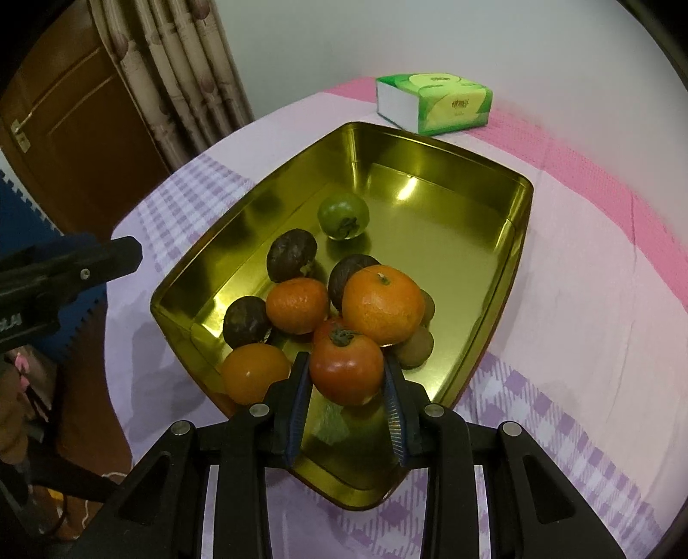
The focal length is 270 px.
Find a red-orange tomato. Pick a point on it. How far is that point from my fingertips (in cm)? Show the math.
Where the fingertips would meet: pixel (347, 365), depth ≈ 12.9 cm
Red-orange tomato: pixel (347, 373), depth ≈ 9.9 cm
Ahead = object depth - fingertip depth = 9.9 - 12.9 = -3.0 cm
Right of the fingertips ≈ 0.0 cm
Down from the fingertips ≈ -0.5 cm
Distance = sqrt(ahead^2 + right^2 + down^2) = sqrt((-3.0)^2 + 0.0^2 + (-0.5)^2) = 3.0 cm
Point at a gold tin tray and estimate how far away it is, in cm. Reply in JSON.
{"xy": [450, 212], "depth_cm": 20.2}
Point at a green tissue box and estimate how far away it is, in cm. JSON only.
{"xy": [424, 103], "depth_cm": 23.1}
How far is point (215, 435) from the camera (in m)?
0.069
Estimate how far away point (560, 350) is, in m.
0.136
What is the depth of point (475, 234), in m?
0.188
